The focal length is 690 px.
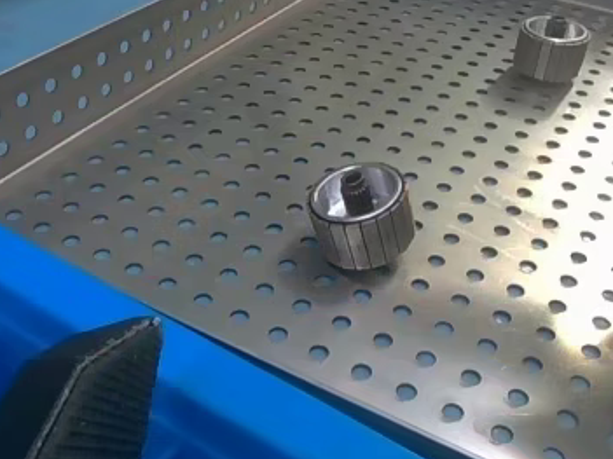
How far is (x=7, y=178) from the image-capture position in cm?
28.2

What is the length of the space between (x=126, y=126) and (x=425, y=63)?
0.527 ft

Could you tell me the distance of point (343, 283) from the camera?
0.24m

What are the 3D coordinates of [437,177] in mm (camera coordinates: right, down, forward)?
(55, -22, 290)

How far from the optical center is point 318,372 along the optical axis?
0.20 metres

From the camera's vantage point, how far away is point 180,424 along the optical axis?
0.13 meters

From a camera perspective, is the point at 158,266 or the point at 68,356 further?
the point at 158,266

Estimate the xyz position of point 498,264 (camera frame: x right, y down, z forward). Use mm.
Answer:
(69, 13, 246)

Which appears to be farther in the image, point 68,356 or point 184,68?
point 184,68

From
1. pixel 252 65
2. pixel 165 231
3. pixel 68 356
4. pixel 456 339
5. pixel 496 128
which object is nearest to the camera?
pixel 68 356

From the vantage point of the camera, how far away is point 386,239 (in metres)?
0.24

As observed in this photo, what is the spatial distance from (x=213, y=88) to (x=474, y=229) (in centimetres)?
15.4

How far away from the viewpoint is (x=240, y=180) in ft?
0.94

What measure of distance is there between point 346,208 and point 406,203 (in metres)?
0.02

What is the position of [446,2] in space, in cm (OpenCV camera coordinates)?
(8.8, -14.4, 44.5)

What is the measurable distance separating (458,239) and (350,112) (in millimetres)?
100

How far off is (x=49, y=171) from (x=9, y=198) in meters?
0.02

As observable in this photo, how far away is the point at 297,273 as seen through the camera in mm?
241

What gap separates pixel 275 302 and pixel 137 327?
133 mm

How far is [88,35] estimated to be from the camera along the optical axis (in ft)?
0.99

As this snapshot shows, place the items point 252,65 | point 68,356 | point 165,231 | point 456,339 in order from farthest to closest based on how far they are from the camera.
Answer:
point 252,65
point 165,231
point 456,339
point 68,356

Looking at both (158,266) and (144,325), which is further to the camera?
(158,266)

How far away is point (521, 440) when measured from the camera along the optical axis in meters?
0.19
